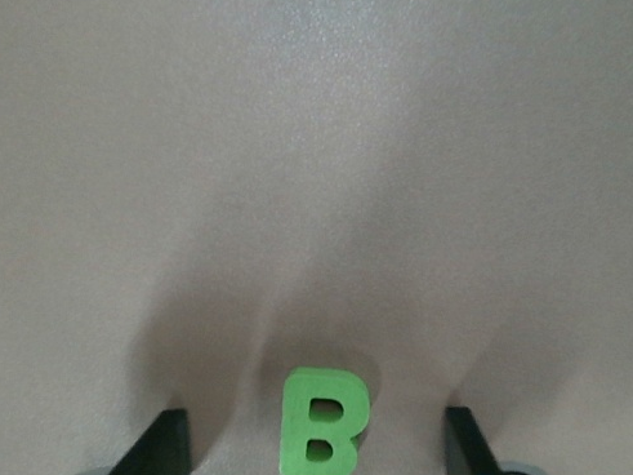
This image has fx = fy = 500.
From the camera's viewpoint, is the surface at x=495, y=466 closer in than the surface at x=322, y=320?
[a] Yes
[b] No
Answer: [a] Yes
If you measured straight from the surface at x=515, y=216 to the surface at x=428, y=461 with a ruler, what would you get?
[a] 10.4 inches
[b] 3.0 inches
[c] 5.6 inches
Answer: [b] 3.0 inches
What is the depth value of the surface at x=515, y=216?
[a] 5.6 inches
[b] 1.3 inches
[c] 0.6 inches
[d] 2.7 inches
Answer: [a] 5.6 inches
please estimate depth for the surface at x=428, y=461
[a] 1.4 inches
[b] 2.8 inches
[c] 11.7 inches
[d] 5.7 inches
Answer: [d] 5.7 inches
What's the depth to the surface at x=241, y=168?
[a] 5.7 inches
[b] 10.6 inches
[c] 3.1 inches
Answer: [a] 5.7 inches
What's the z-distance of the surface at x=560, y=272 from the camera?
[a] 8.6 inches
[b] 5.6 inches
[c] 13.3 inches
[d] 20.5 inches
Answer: [b] 5.6 inches
